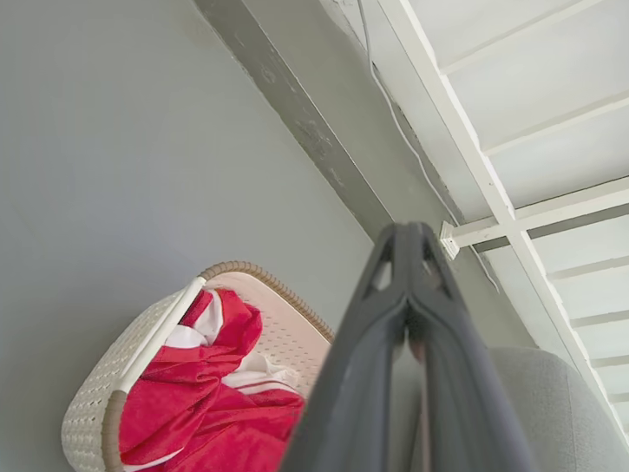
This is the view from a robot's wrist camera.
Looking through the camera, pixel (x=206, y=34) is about 69.1 cm away.
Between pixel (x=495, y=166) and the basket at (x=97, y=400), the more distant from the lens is pixel (x=495, y=166).
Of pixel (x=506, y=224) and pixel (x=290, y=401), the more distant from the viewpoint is pixel (x=506, y=224).
